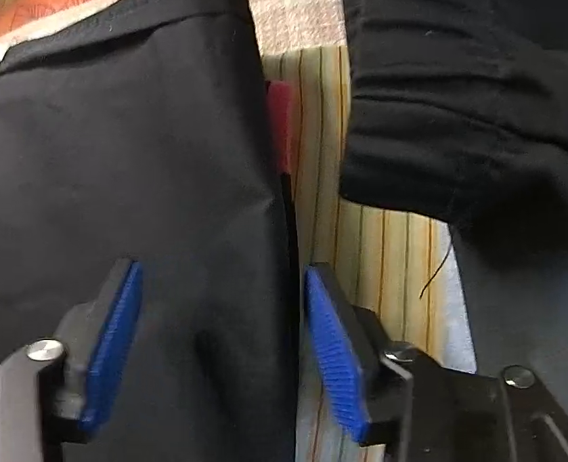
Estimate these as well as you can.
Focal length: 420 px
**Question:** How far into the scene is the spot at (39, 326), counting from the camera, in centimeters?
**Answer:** Around 14.1 cm

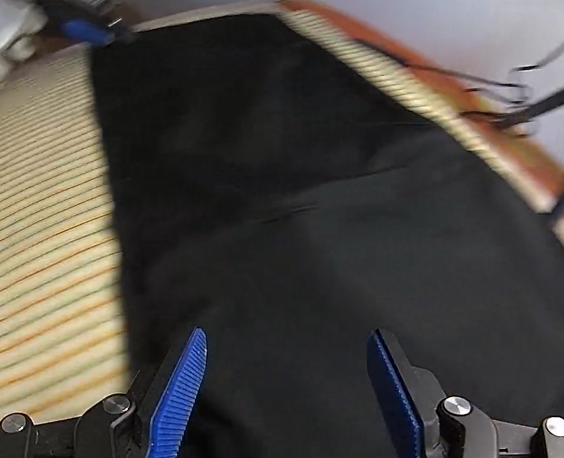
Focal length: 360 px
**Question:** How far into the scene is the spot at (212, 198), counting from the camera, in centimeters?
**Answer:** Around 20.6 cm

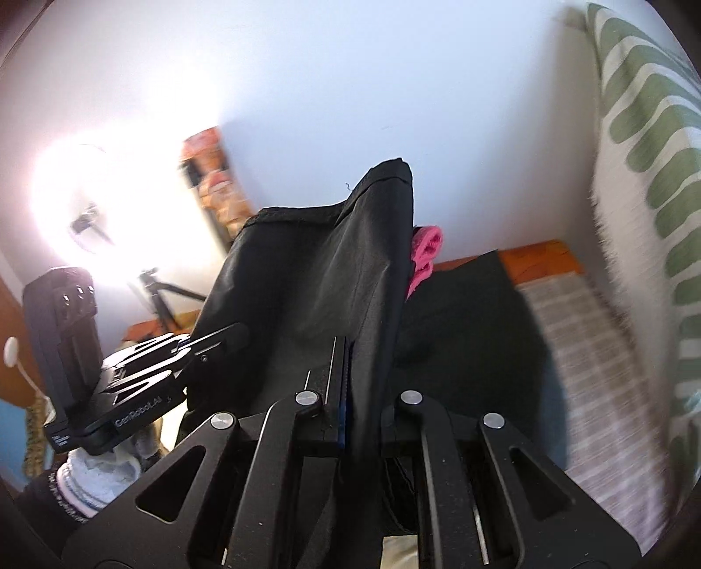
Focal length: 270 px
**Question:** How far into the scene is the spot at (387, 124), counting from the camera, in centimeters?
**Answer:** Around 29.3 cm

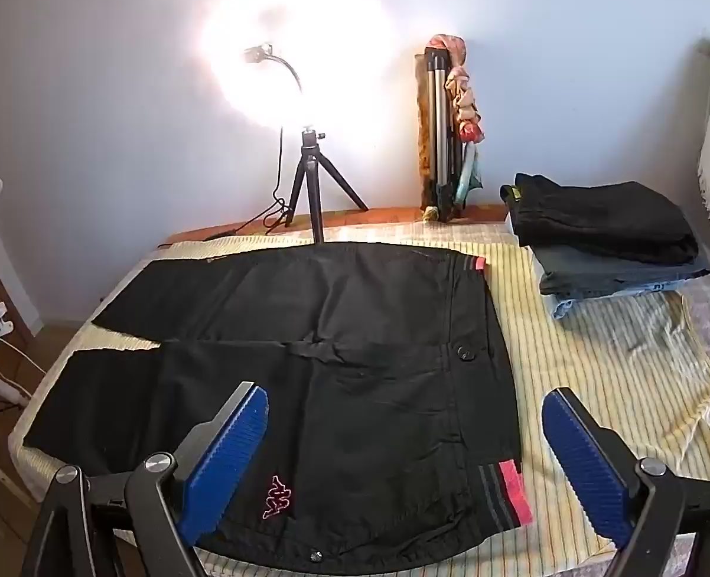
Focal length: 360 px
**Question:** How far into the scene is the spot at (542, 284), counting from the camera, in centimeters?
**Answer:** Around 34.1 cm

